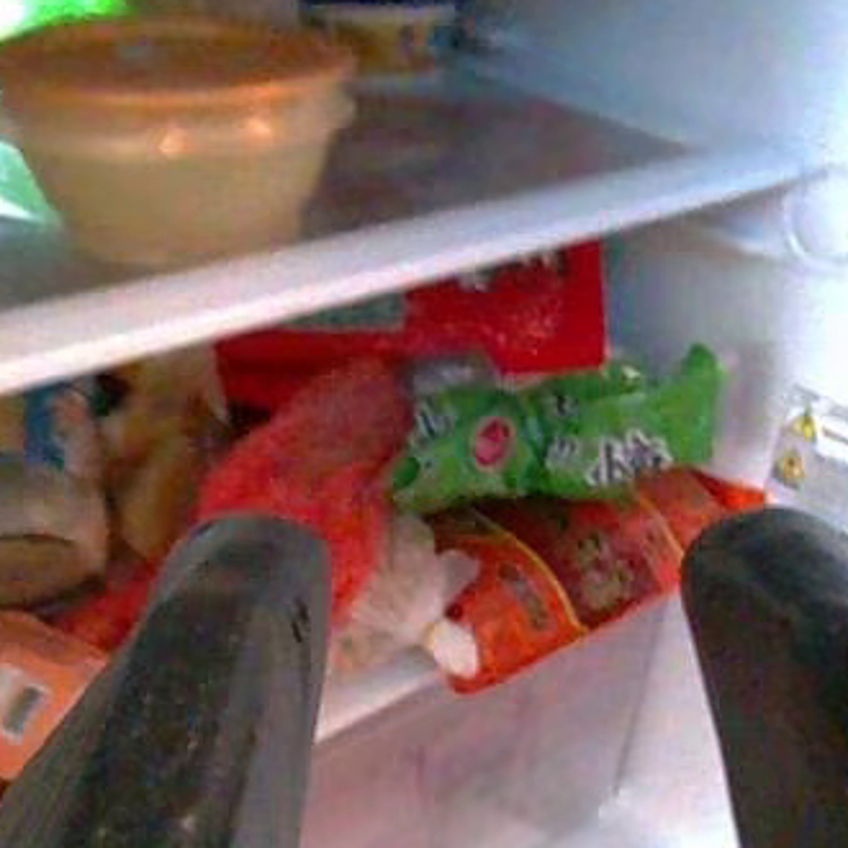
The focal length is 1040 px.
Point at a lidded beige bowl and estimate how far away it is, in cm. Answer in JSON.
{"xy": [168, 127], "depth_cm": 30.9}
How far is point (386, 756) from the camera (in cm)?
50.5
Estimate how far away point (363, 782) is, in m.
0.510
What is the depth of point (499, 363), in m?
0.484
